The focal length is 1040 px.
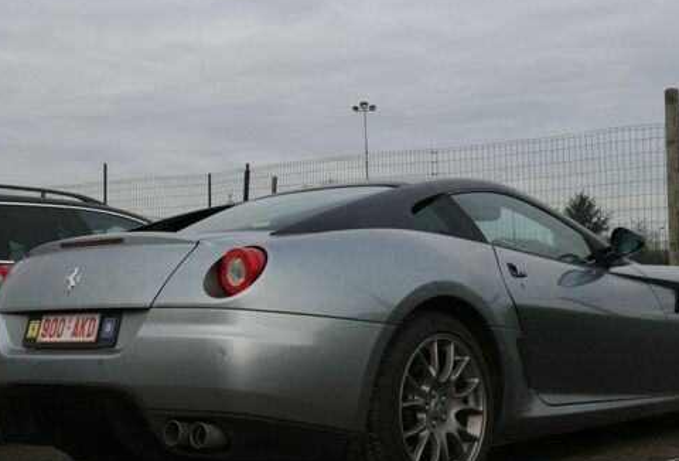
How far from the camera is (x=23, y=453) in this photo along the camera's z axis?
18.9ft

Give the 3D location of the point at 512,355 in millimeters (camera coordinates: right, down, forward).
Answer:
(731, 528, 4392)

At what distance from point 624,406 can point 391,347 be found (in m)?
1.71

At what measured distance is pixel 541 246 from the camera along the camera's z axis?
16.2 ft

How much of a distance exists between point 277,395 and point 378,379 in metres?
0.46

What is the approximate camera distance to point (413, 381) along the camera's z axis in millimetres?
3999

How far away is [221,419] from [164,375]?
247mm

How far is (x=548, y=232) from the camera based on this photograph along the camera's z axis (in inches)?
201

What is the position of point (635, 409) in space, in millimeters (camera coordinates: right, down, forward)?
(1463, 884, 5131)

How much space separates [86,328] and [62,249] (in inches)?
22.1

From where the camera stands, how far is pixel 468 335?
4.23 meters

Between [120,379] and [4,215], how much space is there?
3.33 m

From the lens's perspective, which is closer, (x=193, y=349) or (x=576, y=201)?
(x=193, y=349)

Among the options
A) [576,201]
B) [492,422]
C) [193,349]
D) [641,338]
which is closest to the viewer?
[193,349]

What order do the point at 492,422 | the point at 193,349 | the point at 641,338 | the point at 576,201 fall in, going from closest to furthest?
the point at 193,349
the point at 492,422
the point at 641,338
the point at 576,201

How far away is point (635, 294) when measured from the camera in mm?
5295

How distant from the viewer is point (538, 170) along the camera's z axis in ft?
32.3

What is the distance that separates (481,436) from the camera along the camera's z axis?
419 centimetres

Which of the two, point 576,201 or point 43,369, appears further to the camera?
point 576,201

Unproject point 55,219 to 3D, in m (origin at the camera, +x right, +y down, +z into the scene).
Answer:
(-1.84, -0.07, 6.83)

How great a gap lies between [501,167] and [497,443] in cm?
596

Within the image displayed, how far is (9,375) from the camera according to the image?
398 cm

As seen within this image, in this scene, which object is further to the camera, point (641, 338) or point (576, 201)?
point (576, 201)
